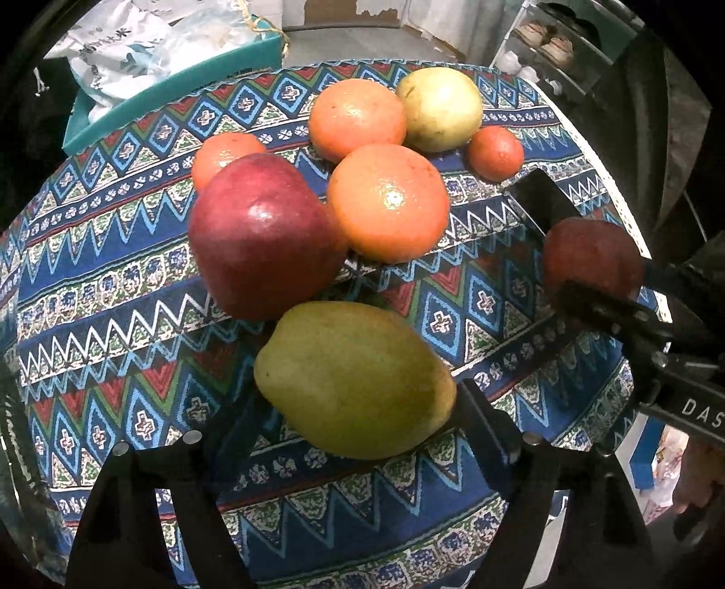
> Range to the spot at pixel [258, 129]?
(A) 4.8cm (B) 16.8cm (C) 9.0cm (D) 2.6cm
(B) 16.8cm
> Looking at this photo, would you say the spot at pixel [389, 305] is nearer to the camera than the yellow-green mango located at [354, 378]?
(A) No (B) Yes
(A) No
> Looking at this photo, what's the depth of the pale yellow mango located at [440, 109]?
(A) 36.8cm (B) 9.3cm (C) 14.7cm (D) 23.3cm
(C) 14.7cm
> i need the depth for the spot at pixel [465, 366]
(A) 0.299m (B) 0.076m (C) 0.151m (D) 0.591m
(C) 0.151m
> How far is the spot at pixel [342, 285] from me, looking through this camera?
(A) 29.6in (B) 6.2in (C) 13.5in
(B) 6.2in
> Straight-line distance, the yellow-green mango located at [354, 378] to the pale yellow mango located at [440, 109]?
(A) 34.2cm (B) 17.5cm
(B) 17.5cm
